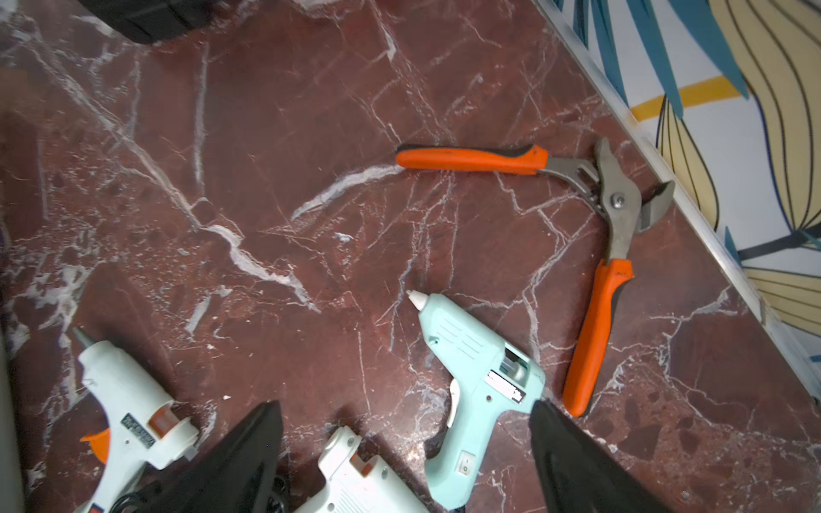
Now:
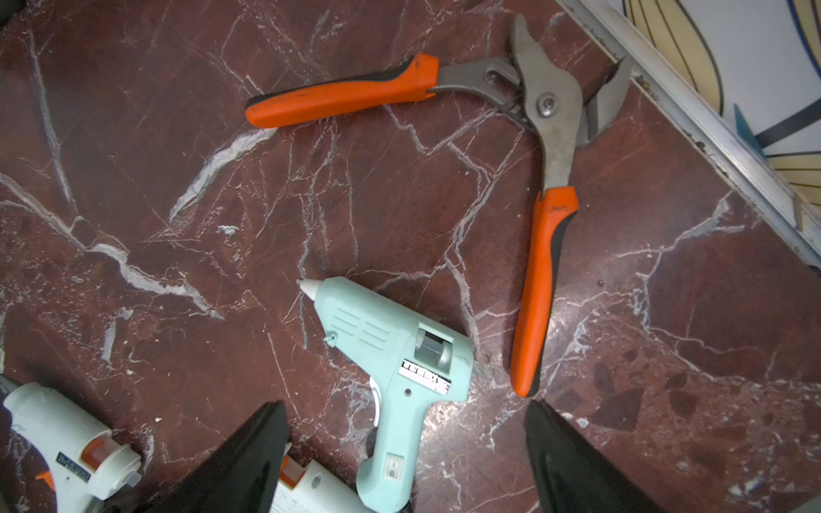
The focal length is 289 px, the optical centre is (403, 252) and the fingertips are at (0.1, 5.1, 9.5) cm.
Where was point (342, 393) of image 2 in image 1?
[415, 396]
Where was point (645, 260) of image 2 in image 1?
[669, 324]
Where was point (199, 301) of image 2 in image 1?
[300, 293]
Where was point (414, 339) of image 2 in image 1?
[501, 354]
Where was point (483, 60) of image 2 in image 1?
[575, 159]
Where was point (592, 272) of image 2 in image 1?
[631, 327]
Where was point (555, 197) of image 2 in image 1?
[619, 265]
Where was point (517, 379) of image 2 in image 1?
[572, 402]
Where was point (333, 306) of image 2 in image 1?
[440, 316]
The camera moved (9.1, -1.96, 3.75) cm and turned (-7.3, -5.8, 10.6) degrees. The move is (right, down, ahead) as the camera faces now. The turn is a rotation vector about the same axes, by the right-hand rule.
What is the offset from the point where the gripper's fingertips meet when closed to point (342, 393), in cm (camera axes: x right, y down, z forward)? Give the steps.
Match in image 1: (415, 396)
Lens distortion: small
Without the rotation = (415, 396) rotated by (7.3, 5.8, -10.6) degrees = (465, 347)
Disparity in x = 465 - 342 = 123 px
Pixels from centre = 465 - 403 = 62 px
Depth = (focal length · move right - pixels from centre · move ahead) / disparity = (289 · 9.1 - 62 · 3.75) / 123 = (2629.9 - 232.5) / 123 = 2397.4 / 123 = 19.5 cm
Right of the camera ≈ -4.1 cm
Down from the camera ≈ 8.9 cm
Offset = (right, down, depth) - fingertips = (-4.1, 8.9, 19.5) - (0.1, 5.1, 9.5) = (-4.2, 3.8, 10.0) cm
Is that point where the fingertips would close? no
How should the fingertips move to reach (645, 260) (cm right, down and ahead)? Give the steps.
Match in image 1: (669, 324)
Lens distortion: small
Without the rotation = (669, 324) rotated by (7.3, 5.8, -10.6) degrees = (731, 235)
Disparity in x = 731 - 645 = 86 px
Pixels from centre = 731 - 403 = 328 px
Depth = (focal length · move right - pixels from centre · move ahead) / disparity = (289 · 9.1 - 328 · 3.75) / 86 = (2629.9 - 1230) / 86 = 1399.9 / 86 = 16.3 cm
Right of the camera = (x - centre x) · depth / focal length = (645 - 403) · 16.3 / 289 = 13.6 cm
Down from the camera = (y - centre y) · depth / focal length = (260 - 252) · 16.3 / 289 = 0.5 cm
Offset = (right, down, depth) - fingertips = (13.6, 0.5, 16.3) - (0.1, 5.1, 9.5) = (13.5, -4.6, 6.8) cm
Is that point where the fingertips would close? no
